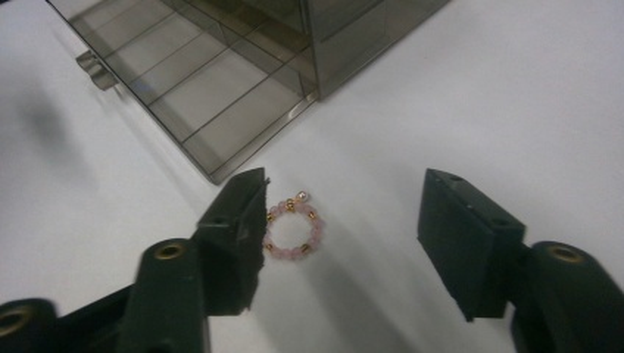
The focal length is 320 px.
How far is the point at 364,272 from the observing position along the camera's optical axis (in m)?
0.124

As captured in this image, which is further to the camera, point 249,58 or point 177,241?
point 249,58

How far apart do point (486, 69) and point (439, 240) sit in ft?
0.411

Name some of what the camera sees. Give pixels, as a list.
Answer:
- clear compartment box (221, 81)
- bead bracelet (292, 227)

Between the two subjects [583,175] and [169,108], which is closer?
[583,175]

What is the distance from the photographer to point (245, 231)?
0.240ft

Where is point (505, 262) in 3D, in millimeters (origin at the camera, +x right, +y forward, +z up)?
(41, 67, -18)

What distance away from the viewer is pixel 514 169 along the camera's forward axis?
0.137m

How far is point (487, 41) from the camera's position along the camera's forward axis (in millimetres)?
180

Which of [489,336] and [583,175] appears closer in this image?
[489,336]

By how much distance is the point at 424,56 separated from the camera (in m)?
0.181

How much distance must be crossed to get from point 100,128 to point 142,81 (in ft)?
0.130

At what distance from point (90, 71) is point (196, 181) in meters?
0.109

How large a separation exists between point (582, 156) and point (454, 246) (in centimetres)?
10.1

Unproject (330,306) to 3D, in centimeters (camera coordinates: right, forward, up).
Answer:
(0.7, 11.9, -4.9)

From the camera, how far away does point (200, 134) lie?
6.65 inches

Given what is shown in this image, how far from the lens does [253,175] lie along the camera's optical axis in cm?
9.4

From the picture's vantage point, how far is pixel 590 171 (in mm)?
132
